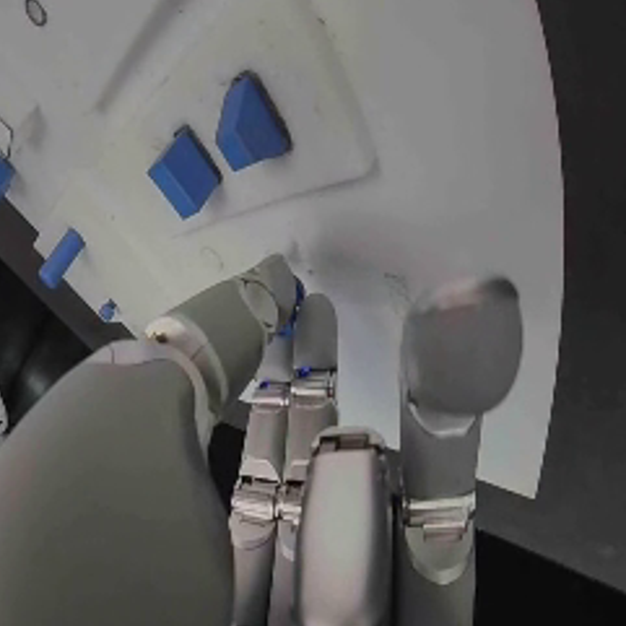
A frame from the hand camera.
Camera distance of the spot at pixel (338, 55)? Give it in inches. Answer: About 3.7 inches
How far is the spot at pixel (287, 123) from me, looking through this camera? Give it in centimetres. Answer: About 10.8 centimetres
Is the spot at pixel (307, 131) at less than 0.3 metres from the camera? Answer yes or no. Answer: Yes
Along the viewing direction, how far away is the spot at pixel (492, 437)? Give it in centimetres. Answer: About 17.3 centimetres
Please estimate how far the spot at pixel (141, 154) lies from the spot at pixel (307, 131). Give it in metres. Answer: About 0.080 metres
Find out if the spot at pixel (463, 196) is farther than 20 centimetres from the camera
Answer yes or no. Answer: No
